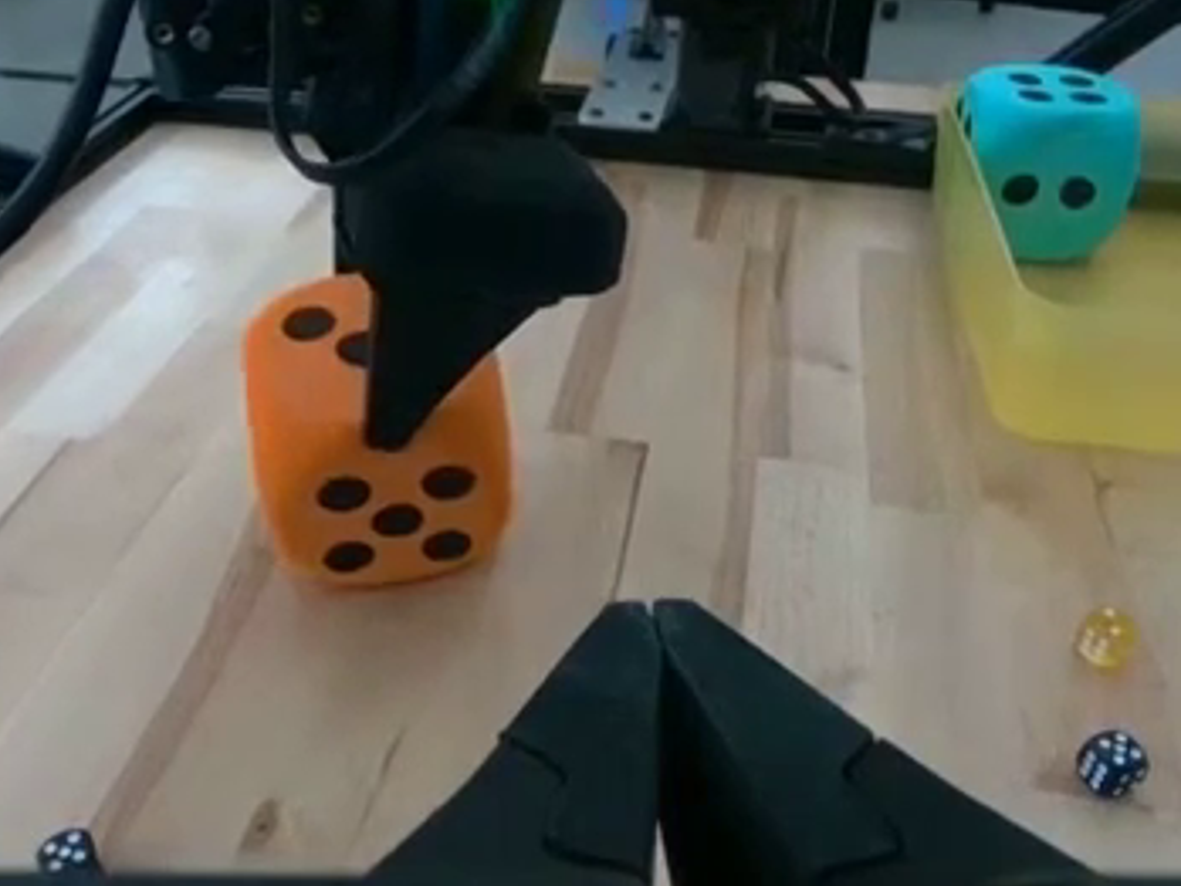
In a depth map coloured red for near and blue for far, would the teal die located at 1054,116 be bluer than the orange-red die located at 384,519? Answer: Yes
If paint floods the photo upward from the bottom, does the teal die located at 1054,116 stay clear of it longer than the orange-red die located at 384,519? Answer: Yes
By the rule that equal-sized things look smaller with distance, which of two equal-sized objects at these positions would seem smallest, the teal die located at 1054,116 or the orange-red die located at 384,519? Answer: The teal die
After a horizontal flip of the picture, would the orange-red die located at 384,519 sit further to the left or right than the teal die located at 1054,116? Answer: Right
Picture a shutter sliding up over the image from the bottom. Which gets covered first: the orange-red die located at 384,519 or the teal die located at 1054,116? Answer: The orange-red die
Pushed sideways the long way to the frame's border, which border does the teal die located at 1054,116 hit, right or left? Answer: Left
